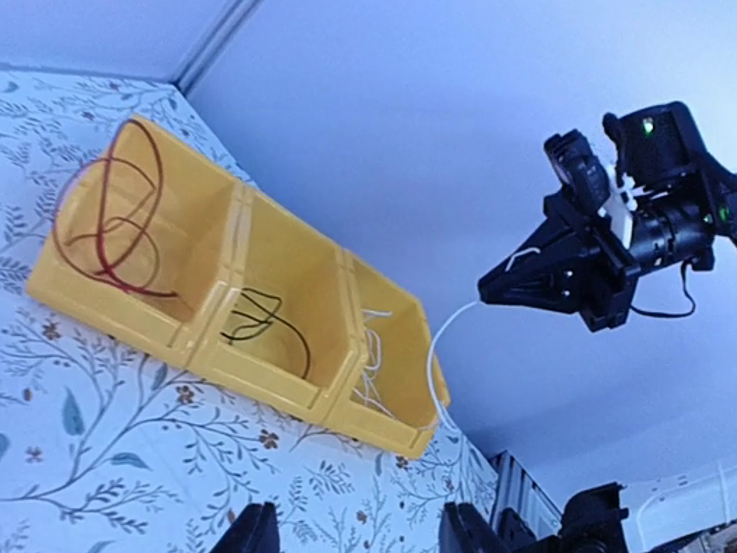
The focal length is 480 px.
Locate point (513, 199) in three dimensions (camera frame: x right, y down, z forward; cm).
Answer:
(17.8, -9.4, 56.3)

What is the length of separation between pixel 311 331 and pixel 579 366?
14.65 inches

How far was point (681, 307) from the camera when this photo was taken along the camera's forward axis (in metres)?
0.52

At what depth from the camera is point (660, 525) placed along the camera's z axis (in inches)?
13.51

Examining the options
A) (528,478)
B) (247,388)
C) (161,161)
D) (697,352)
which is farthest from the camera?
(528,478)

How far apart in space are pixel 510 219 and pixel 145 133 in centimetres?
42.2

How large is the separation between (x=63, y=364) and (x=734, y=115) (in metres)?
0.72

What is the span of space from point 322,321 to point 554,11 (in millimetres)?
455

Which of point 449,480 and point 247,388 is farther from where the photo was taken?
point 449,480

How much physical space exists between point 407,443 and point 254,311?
0.18 m

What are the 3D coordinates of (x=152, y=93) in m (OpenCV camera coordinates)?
(-0.282, -0.241, 0.549)

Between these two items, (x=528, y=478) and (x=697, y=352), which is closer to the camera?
(x=697, y=352)

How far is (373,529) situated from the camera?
1.191 feet

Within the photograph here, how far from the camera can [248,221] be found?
0.38 meters

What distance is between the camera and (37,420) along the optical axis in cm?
22.2

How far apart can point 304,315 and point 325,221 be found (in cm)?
23.5

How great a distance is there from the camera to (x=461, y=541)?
7.6 cm

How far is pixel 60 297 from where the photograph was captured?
0.25 metres

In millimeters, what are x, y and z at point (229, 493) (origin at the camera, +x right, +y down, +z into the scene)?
(-94, 147, 292)

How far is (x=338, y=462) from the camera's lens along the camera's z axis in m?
0.39

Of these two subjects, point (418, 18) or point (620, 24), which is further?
point (418, 18)

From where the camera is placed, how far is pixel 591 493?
418 millimetres

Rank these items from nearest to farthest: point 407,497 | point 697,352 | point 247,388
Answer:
point 247,388, point 407,497, point 697,352
